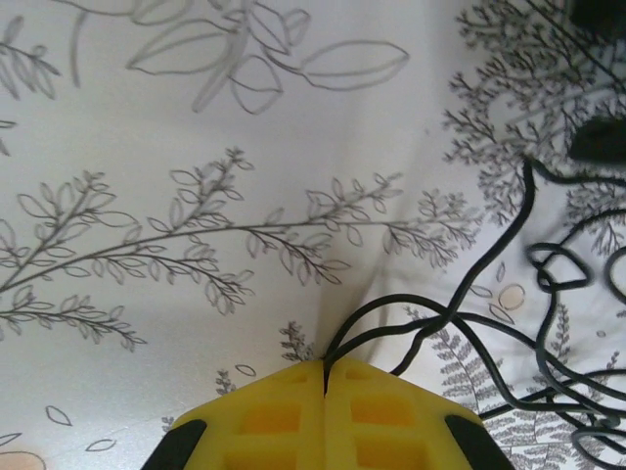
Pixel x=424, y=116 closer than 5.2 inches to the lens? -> yes
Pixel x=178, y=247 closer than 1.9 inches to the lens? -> no
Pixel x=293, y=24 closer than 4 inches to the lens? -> yes
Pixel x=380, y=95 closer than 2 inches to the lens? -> no
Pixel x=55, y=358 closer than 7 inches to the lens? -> yes
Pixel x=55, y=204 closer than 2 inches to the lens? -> no
